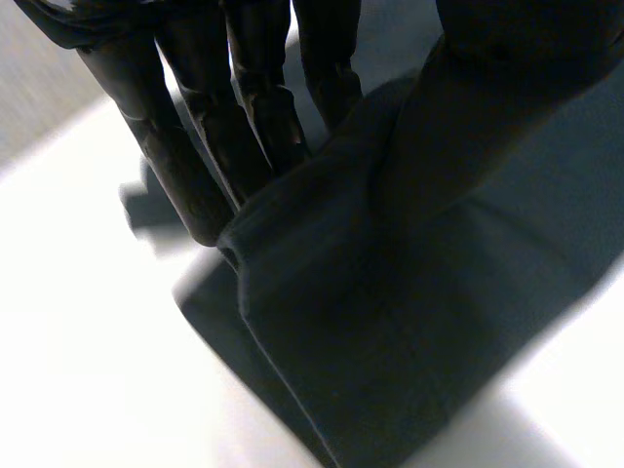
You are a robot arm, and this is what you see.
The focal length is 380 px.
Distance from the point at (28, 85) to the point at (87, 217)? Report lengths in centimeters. That's roughly 30.6 centimeters.
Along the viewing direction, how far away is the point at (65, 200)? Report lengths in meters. About 0.429 meters.
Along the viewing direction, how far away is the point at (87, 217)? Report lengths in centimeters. About 38.3 centimeters from the camera.
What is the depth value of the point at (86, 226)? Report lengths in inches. Roughly 14.6 inches from the viewpoint.
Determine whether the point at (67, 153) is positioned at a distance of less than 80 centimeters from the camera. Yes
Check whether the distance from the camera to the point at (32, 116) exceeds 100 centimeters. No
